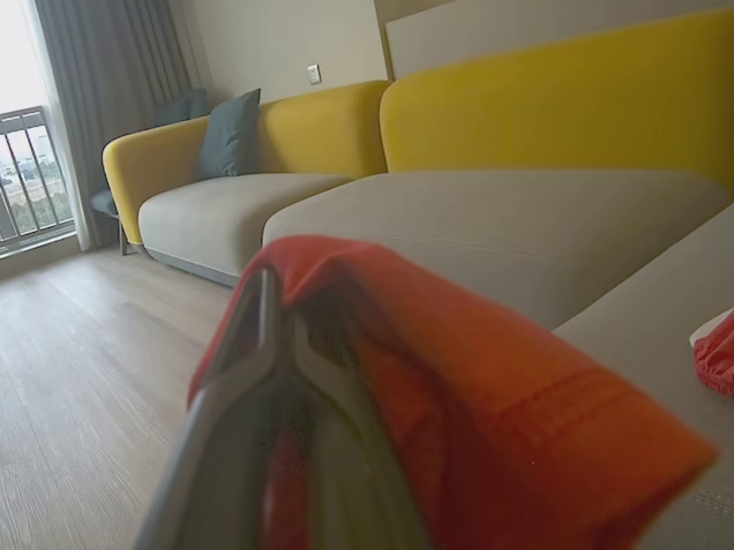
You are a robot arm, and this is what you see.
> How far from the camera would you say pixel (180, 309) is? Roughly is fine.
205 centimeters
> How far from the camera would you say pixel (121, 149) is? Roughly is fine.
259 centimeters
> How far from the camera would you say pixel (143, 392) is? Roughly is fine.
152 centimeters
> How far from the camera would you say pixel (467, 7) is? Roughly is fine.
186 centimeters
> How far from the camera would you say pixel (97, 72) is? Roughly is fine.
316 centimeters
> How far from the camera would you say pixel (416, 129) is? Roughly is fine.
187 centimeters
